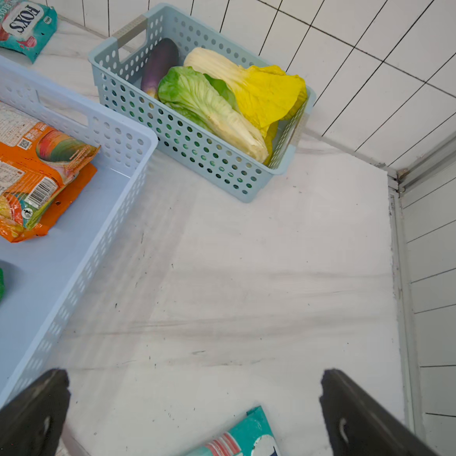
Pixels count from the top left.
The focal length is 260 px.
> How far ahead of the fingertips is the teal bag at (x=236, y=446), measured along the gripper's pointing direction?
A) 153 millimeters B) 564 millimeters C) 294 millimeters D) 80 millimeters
D
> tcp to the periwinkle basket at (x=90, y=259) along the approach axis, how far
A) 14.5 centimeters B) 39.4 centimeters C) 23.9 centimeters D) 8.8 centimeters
A
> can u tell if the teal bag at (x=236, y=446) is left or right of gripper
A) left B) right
B
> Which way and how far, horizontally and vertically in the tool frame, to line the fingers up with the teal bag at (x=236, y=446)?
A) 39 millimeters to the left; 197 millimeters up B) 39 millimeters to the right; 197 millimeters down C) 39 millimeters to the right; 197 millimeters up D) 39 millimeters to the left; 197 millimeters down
B
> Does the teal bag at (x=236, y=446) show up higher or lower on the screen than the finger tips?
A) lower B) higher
A
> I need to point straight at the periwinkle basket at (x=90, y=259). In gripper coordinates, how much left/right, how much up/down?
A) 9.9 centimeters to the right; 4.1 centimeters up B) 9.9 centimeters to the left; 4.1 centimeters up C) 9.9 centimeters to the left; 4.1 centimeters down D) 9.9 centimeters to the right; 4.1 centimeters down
C
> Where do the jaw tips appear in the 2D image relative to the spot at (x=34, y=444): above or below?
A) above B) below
A
